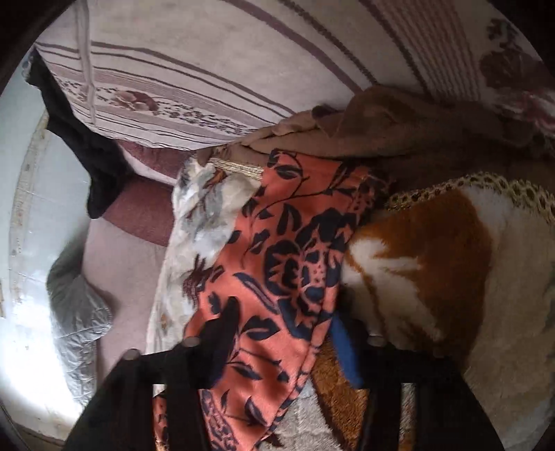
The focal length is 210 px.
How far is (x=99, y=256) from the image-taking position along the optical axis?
354 mm

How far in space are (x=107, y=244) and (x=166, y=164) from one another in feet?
0.722

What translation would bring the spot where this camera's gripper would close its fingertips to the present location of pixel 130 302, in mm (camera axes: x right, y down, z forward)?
(-328, 92, 243)

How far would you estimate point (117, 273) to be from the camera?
35.8 cm

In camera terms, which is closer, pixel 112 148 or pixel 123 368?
pixel 123 368

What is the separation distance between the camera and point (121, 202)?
1.162 feet

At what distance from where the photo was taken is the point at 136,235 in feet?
1.200

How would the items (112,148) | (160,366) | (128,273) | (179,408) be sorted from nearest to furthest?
(179,408) → (160,366) → (112,148) → (128,273)

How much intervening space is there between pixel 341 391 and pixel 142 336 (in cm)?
49.2

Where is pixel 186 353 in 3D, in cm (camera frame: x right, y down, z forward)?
(-3.5, 4.1, 6.7)

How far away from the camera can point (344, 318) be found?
0.092 meters

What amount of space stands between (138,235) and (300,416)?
419 millimetres

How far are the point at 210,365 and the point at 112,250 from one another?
0.438 meters

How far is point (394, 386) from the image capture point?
0.051 m

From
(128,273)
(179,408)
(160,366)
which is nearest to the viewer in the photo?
(179,408)

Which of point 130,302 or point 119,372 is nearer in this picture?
point 119,372

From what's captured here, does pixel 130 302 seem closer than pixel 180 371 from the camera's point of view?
No

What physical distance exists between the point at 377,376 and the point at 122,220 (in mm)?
476

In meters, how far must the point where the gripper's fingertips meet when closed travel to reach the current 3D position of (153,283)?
0.377

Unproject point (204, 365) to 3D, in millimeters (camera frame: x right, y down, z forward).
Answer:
(-29, 47, 69)

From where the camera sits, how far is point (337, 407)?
0.092 meters

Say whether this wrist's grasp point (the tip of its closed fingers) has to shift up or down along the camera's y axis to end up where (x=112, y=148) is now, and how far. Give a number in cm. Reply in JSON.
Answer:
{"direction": "up", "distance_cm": 22.6}

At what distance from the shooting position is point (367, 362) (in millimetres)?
65

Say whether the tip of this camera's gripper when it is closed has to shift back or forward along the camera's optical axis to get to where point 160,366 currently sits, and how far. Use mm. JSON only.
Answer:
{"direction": "back", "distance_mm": 65}

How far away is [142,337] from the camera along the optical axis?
39.7 centimetres

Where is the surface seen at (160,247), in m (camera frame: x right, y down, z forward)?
(-0.244, 0.009, 0.390)

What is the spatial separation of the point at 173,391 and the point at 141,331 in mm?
479
